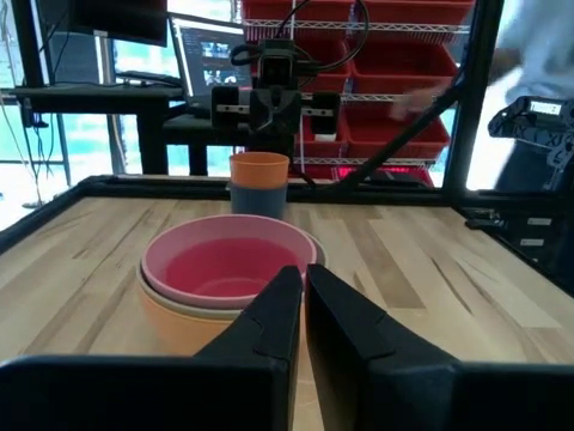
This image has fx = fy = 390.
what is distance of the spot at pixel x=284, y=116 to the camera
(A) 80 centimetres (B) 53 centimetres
(B) 53 centimetres
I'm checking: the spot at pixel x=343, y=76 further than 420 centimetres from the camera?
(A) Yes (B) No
(B) No
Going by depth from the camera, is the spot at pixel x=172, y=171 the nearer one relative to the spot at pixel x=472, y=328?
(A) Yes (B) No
(B) No
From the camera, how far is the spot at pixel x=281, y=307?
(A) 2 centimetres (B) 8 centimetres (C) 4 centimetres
(B) 8 centimetres
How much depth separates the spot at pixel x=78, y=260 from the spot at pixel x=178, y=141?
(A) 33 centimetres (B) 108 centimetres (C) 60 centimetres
(C) 60 centimetres
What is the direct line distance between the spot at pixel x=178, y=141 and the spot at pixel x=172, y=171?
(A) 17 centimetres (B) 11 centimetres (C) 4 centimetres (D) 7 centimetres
(B) 11 centimetres
